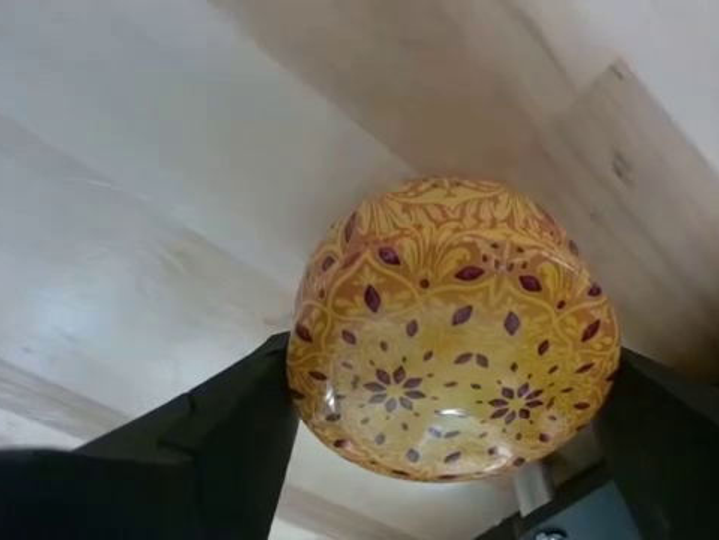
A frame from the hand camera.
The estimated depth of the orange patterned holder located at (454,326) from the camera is 3.1 inches.
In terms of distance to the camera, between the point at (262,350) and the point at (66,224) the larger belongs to the point at (66,224).
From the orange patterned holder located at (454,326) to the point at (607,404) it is 1.5 inches.
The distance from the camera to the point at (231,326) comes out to 5.2 inches.
